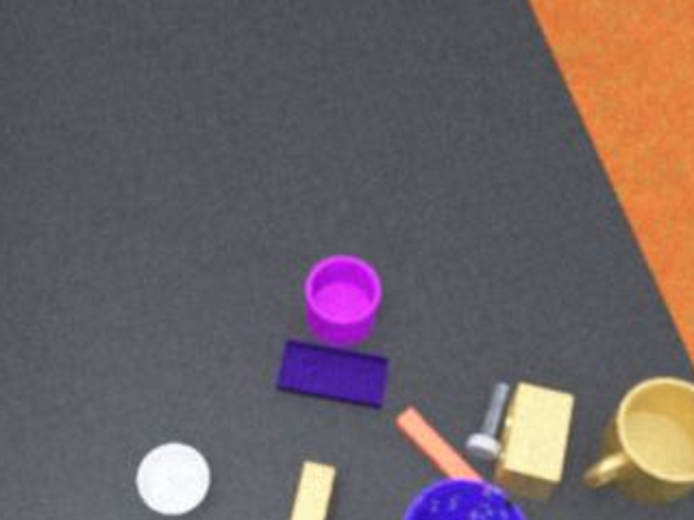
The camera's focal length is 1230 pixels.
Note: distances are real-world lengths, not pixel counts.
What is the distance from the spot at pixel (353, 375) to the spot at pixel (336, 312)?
5.4 cm.

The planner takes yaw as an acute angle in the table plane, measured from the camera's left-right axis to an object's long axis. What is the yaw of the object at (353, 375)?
10°.

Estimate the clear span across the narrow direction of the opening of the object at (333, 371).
3.7 cm.

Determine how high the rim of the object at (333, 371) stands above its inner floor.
0.8 cm.

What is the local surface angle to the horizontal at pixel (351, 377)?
0°.

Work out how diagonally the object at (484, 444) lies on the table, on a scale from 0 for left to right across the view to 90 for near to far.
71°.

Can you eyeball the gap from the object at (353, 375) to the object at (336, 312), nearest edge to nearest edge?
0.6 cm.

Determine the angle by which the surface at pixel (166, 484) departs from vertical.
90°.

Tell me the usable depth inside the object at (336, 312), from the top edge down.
4.0 cm.

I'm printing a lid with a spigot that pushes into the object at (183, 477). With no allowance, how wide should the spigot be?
4.7 cm.

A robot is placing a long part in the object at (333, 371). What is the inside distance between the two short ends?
8.0 cm.

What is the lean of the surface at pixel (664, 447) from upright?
90°.

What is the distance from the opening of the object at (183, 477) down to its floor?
1.5 cm.

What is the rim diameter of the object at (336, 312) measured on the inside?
5.1 cm.

